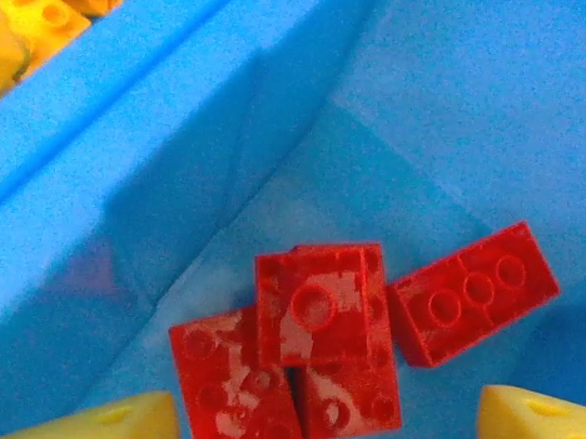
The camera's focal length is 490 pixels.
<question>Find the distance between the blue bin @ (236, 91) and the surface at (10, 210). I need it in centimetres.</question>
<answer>Roughly 3.9 centimetres.</answer>
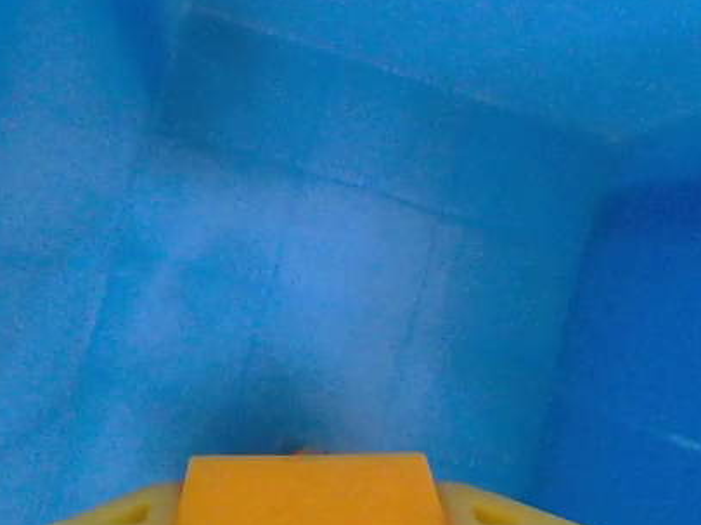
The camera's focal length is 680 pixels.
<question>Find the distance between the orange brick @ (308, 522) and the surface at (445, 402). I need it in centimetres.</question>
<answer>Roughly 12.5 centimetres.</answer>
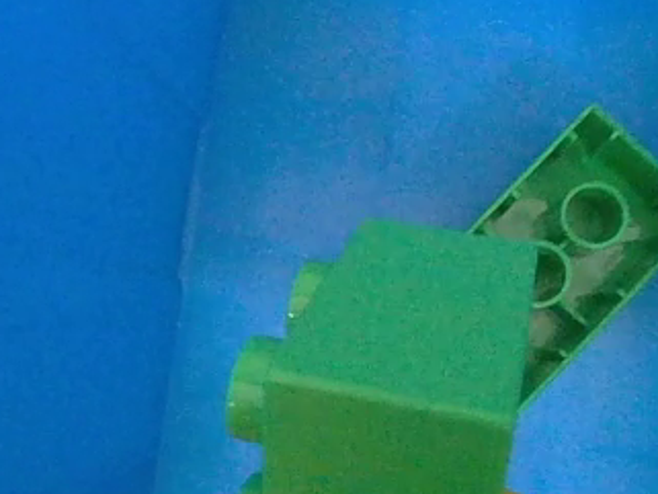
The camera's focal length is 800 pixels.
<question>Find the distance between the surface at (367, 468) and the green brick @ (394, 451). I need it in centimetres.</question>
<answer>Roughly 0.3 centimetres.</answer>
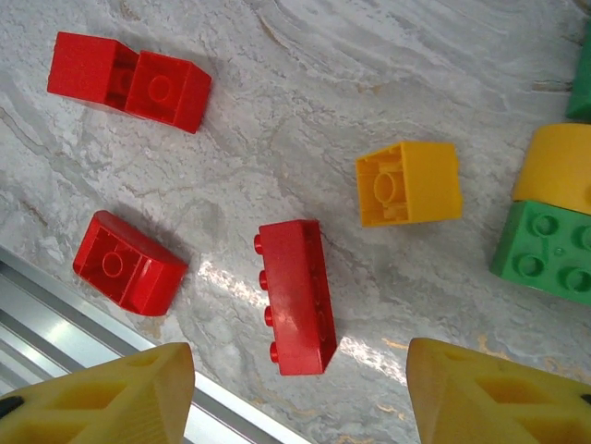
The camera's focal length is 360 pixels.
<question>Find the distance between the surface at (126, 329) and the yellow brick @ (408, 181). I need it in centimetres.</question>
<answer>Roughly 18.0 centimetres.</answer>
